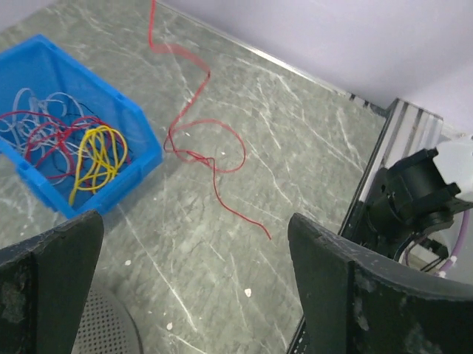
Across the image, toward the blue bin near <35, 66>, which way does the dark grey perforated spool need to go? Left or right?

left

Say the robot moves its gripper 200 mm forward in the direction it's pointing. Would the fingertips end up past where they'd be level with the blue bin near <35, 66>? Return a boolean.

false

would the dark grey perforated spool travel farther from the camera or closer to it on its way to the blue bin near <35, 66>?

farther

